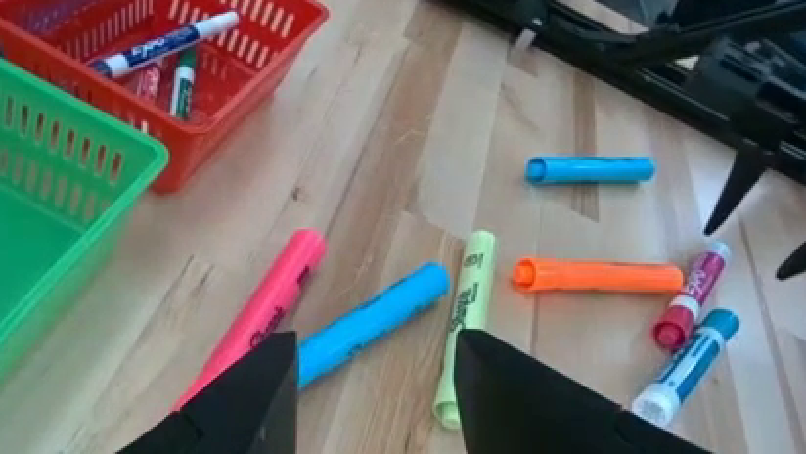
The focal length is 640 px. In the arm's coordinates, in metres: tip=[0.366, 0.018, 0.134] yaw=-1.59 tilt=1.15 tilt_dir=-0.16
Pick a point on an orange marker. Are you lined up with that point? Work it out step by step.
Orange marker: at (544, 274)
Spot straight below the gripper: below the picture
Error right in the picture ≈ 0.156 m
Error up in the picture ≈ 0.174 m
Picture right, in the arm's axes = (cos(yaw), sin(yaw)) = (cos(-1.59), sin(-1.59)) = (-0.019, -1.000)
Picture up, in the arm's axes = (-sin(yaw), cos(yaw)) = (1.000, -0.019)
Move = error right × picture right + error up × picture up = 0.156 × (-0.019, -1.000) + 0.174 × (1.000, -0.019) = (0.171, -0.159) m
Goal = tip + move = (0.366, 0.018) + (0.171, -0.159) = (0.537, -0.141) m
Length of the move = √(0.171² + (-0.159)²) = 0.233 m
Lined up (within 0.02 m)? 0.233 ≥ 0.02, so no
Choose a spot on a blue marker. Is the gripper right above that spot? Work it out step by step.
Blue marker: at (409, 296)
Spot straight below the gripper: below the picture
Error right in the picture ≈ 0.069 m
Error up in the picture ≈ 0.134 m
Picture right, in the arm's axes = (cos(yaw), sin(yaw)) = (cos(-1.59), sin(-1.59)) = (-0.019, -1.000)
Picture up, in the arm's axes = (-sin(yaw), cos(yaw)) = (1.000, -0.019)
Move = error right × picture right + error up × picture up = 0.069 × (-0.019, -1.000) + 0.134 × (1.000, -0.019) = (0.133, -0.072) m
Goal = tip + move = (0.366, 0.018) + (0.133, -0.072) = (0.499, -0.054) m
Length of the move = √(0.133² + (-0.072)²) = 0.151 m
Lined up (within 0.02 m)? 0.151 ≥ 0.02, so no
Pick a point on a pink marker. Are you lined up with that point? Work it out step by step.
Pink marker: at (274, 296)
Spot straight below the gripper: below the picture
Error right in the picture ≈ 0.004 m
Error up in the picture ≈ 0.114 m
Picture right, in the arm's axes = (cos(yaw), sin(yaw)) = (cos(-1.59), sin(-1.59)) = (-0.019, -1.000)
Picture up, in the arm's axes = (-sin(yaw), cos(yaw)) = (1.000, -0.019)
Move = error right × picture right + error up × picture up = 0.004 × (-0.019, -1.000) + 0.114 × (1.000, -0.019) = (0.114, -0.006) m
Goal = tip + move = (0.366, 0.018) + (0.114, -0.006) = (0.480, 0.012) m
Length of the move = √(0.114² + (-0.006)²) = 0.114 m
Lined up (within 0.02 m)? 0.114 ≥ 0.02, so no
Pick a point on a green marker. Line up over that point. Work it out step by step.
Green marker: at (184, 77)
Spot straight below the gripper: below the picture
Error right in the picture ≈ -0.058 m
Error up in the picture ≈ 0.250 m
Picture right, in the arm's axes = (cos(yaw), sin(yaw)) = (cos(-1.59), sin(-1.59)) = (-0.019, -1.000)
Picture up, in the arm's axes = (-sin(yaw), cos(yaw)) = (1.000, -0.019)
Move = error right × picture right + error up × picture up = -0.058 × (-0.019, -1.000) + 0.250 × (1.000, -0.019) = (0.251, 0.053) m
Goal = tip + move = (0.366, 0.018) + (0.251, 0.053) = (0.617, 0.071) m
Length of the move = √(0.251² + 0.053²) = 0.257 m
Lined up already (within 0.02 m)? 0.257 ≥ 0.02, so no
